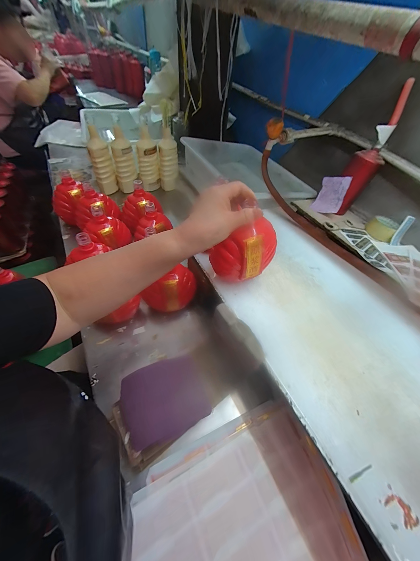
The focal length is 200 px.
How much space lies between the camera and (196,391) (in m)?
0.380

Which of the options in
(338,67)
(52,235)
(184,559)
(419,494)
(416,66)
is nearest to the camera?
(419,494)

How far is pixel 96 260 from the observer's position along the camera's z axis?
0.956 ft

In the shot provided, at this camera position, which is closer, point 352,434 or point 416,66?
point 352,434

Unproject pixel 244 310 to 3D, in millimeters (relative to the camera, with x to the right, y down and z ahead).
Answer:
(71, 61, 402)

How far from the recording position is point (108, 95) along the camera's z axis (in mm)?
1092

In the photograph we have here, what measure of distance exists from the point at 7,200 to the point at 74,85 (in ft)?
2.271

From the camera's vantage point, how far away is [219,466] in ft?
1.133

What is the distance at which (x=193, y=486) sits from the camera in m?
0.328

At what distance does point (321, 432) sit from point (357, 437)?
0.173 ft

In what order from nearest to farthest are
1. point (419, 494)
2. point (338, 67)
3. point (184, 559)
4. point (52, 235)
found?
point (419, 494)
point (184, 559)
point (338, 67)
point (52, 235)

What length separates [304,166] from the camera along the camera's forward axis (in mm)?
927

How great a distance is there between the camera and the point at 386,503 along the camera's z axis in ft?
0.801

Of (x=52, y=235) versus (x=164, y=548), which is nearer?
(x=164, y=548)

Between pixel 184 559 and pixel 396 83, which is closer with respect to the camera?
pixel 184 559

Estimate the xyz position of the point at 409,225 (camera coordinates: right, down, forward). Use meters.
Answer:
(0.586, -0.163, 0.585)

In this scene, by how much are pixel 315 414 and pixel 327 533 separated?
0.596 ft

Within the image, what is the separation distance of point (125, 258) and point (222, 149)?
89.6 cm

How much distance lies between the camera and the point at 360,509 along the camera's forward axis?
0.238 meters

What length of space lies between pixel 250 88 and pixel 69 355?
122.9cm

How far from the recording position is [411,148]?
578 millimetres

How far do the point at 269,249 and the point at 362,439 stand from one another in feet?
1.045

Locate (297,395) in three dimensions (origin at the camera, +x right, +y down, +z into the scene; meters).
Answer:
(0.137, 0.181, 0.311)
